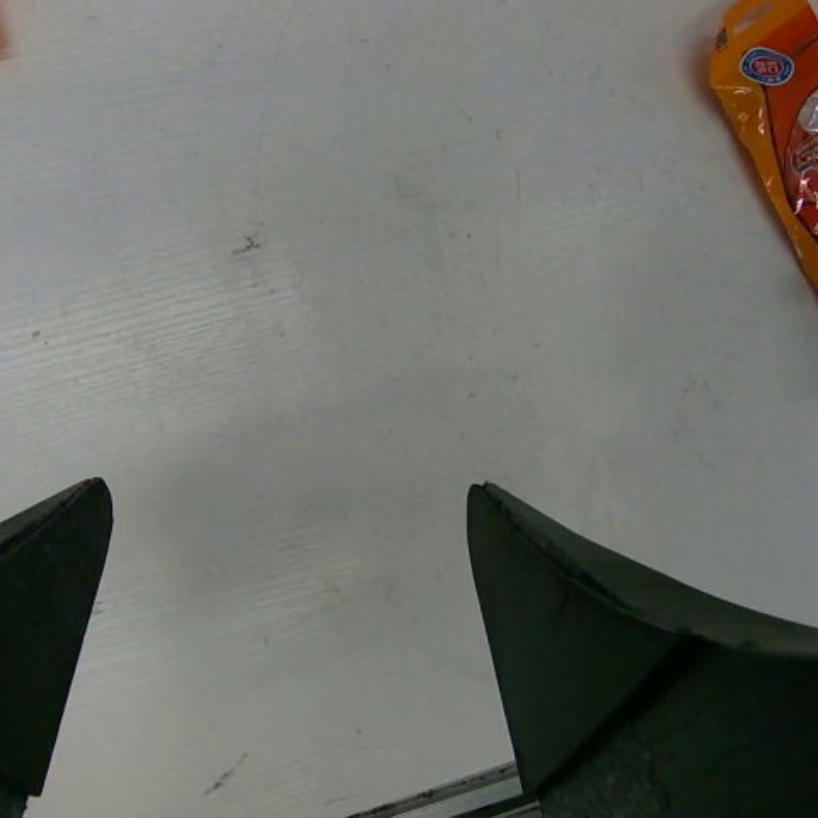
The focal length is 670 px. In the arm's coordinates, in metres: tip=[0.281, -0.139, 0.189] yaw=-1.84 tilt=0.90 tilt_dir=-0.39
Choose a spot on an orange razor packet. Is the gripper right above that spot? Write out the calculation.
Orange razor packet: at (781, 80)
Going straight down, the gripper lands at: (253, 454)
Gap right in the picture ~ 0.259 m
Gap up in the picture ~ 0.187 m
Picture right, in the arm's axes = (cos(yaw), sin(yaw)) = (cos(-1.84), sin(-1.84)) = (-0.266, -0.964)
Picture up, in the arm's axes = (-sin(yaw), cos(yaw)) = (0.964, -0.266)
Move = gap right * picture right + gap up * picture up = 0.259 * (-0.266, -0.964) + 0.187 * (0.964, -0.266) = (0.111, -0.299) m
New position = tip + move = (0.281, -0.139) + (0.111, -0.299) = (0.392, -0.438) m
Length of the move = sqrt(0.111**2 + (-0.299)**2) = 0.319 m
Lined up (within 0.02 m)? 0.319 >= 0.02, so no
